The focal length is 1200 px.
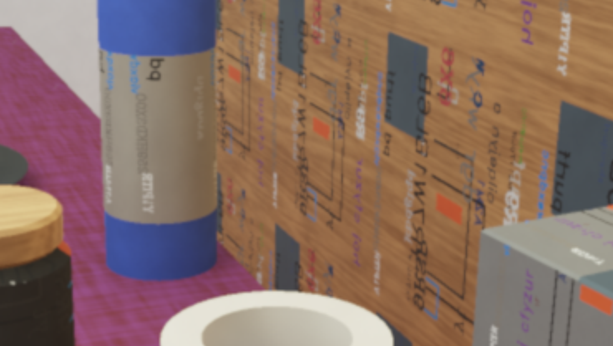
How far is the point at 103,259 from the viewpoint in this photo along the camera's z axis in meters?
0.83

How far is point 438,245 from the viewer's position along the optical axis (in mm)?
1153

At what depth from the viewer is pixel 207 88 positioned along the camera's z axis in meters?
0.77

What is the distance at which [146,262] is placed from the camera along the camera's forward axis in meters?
0.79

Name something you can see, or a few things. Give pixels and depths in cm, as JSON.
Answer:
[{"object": "bottle", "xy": [158, 75], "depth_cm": 75.0}]
